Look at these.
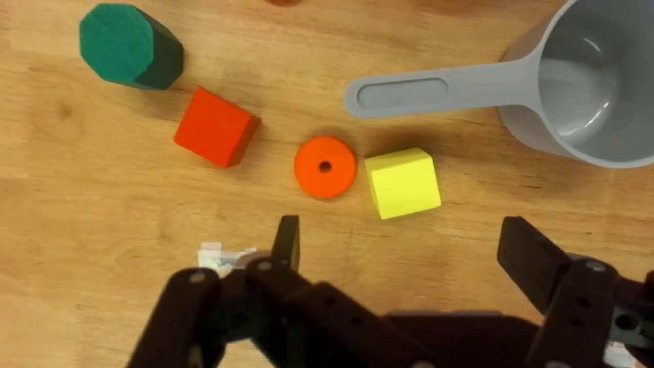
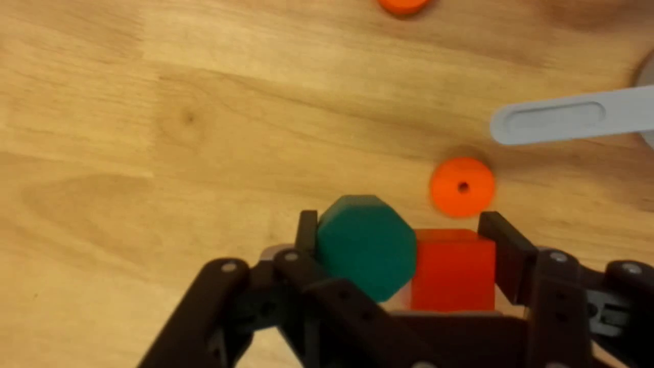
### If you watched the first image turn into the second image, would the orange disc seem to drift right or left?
right

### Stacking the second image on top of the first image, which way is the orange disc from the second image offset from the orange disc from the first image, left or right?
right

